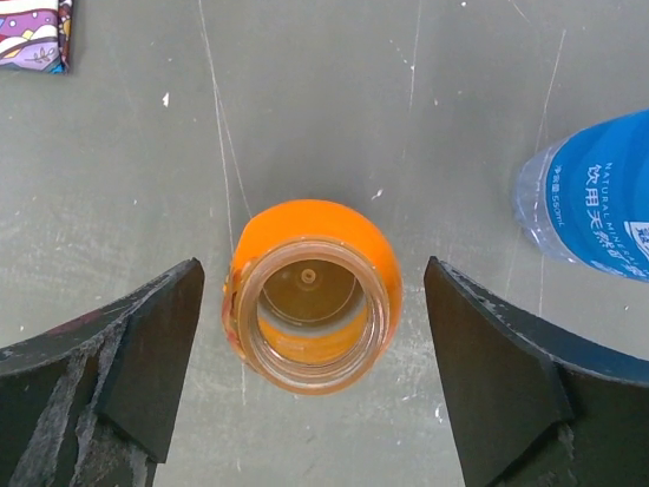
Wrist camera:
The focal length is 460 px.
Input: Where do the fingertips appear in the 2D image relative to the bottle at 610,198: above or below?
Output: below
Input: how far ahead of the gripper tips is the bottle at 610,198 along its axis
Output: about 1.6 centimeters
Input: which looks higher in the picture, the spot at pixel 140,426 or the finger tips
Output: the finger tips
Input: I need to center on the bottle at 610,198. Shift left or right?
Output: right
